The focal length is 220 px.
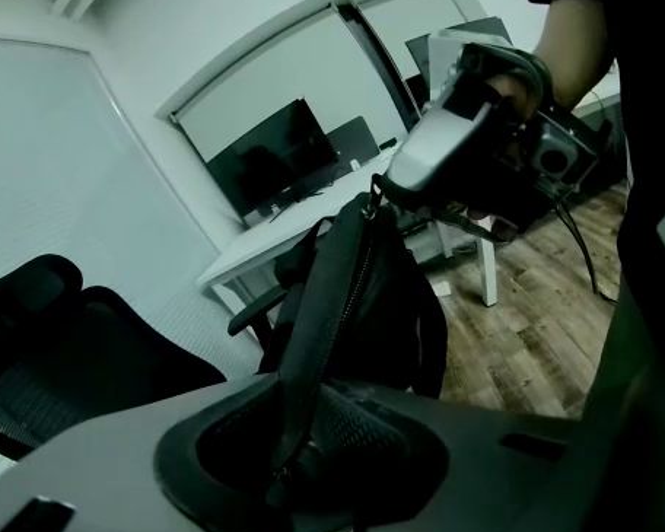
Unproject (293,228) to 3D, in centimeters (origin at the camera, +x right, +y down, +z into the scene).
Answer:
(-15.4, -15.5, 88.0)

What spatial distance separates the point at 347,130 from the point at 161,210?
1.17m

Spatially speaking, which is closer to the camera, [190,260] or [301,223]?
[301,223]

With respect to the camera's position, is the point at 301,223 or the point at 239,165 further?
the point at 239,165

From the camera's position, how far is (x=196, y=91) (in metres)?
1.19

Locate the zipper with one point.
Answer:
(365, 260)

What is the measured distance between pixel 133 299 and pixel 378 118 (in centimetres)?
177.3

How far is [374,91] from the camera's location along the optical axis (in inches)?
51.42

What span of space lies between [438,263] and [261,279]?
1341 millimetres

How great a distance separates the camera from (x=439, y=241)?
5.320 feet

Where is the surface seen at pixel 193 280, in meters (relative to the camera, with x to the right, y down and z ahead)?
(-0.722, 0.077, 1.010)

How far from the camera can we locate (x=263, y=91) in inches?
49.41

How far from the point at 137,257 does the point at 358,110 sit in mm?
1595

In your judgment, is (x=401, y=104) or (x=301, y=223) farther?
(x=401, y=104)

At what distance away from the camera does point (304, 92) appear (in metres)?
1.28

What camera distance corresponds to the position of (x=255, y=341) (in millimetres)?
1288

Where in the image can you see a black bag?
(387, 314)

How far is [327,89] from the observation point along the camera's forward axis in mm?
1287

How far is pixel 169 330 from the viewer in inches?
30.19
